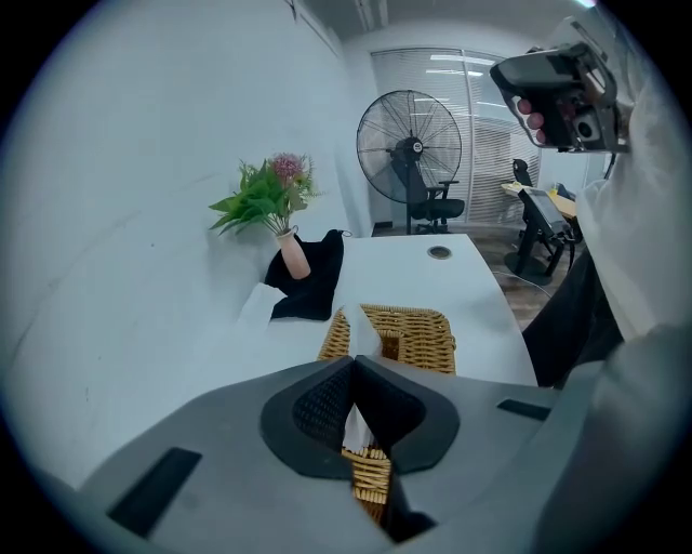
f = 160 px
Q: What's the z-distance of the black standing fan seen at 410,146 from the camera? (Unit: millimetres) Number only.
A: 877
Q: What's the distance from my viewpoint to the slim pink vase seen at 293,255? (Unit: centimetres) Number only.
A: 39.9
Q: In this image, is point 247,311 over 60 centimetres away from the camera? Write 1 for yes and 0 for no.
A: 0
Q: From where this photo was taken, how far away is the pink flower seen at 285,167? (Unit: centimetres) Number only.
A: 29.8
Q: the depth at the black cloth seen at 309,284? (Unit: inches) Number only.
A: 15.6
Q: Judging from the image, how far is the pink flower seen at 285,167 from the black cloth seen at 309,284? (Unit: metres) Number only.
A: 0.274
